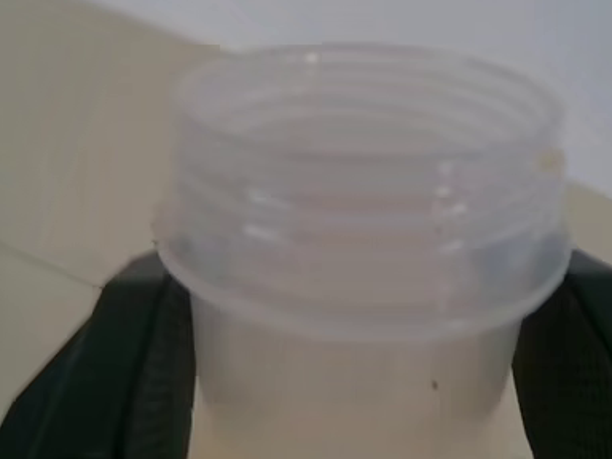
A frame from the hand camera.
Taking depth into account, the spot at pixel 29,405 and the spot at pixel 184,356 are 0.018m apart.
Straight-line distance, the spot at pixel 206,386 to the spot at pixel 141,338: 0.020m.
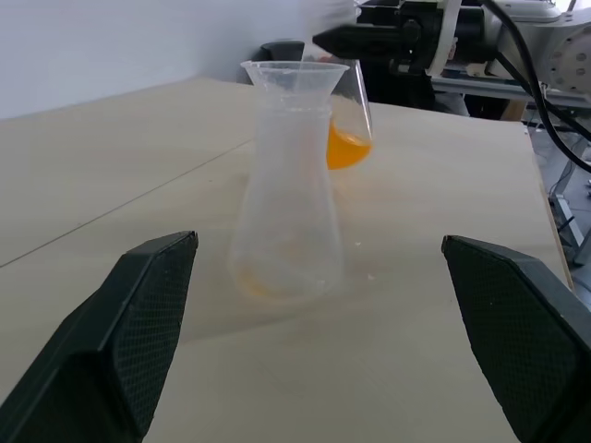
Taking depth into account, the spot at pixel 522,40 and the spot at pixel 270,319 are 0.270m apart.
Straight-line distance, the spot at pixel 484,254 to the spot at pixel 494,29: 0.268m.
